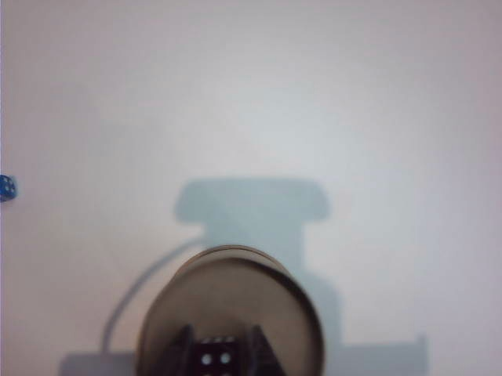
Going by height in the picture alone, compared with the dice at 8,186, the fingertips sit lower.
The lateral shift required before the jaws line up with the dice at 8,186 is 12.5 centimetres to the left.
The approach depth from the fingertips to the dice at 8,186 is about 9.8 centimetres.
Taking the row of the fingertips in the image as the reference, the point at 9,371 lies below it.
